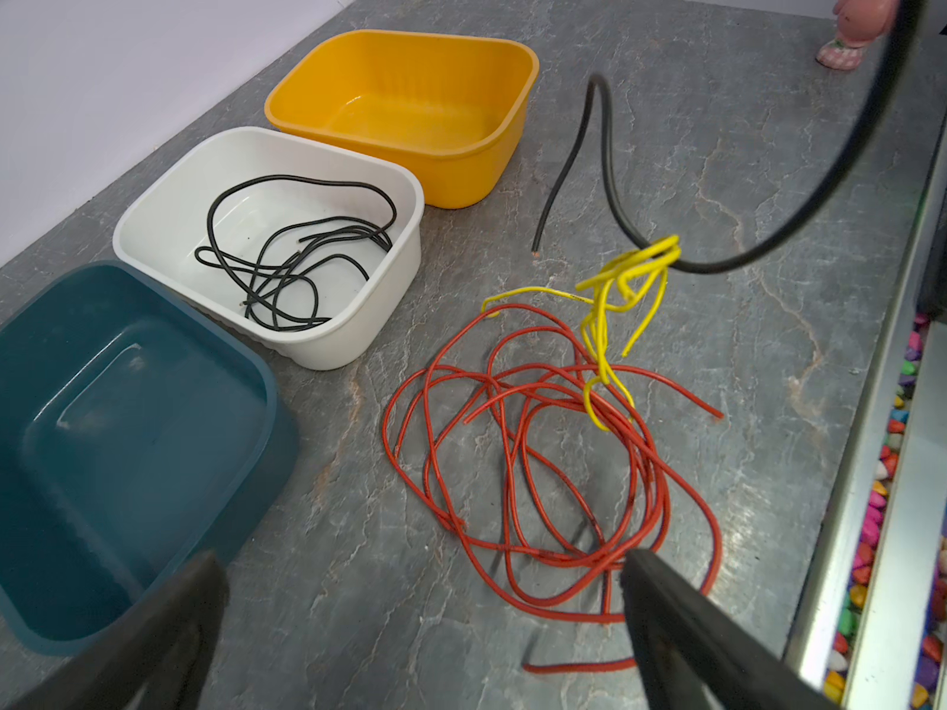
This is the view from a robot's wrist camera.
- How far apart are the fingertips and the teal bin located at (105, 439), in m? Leave out the unit.
= 0.319
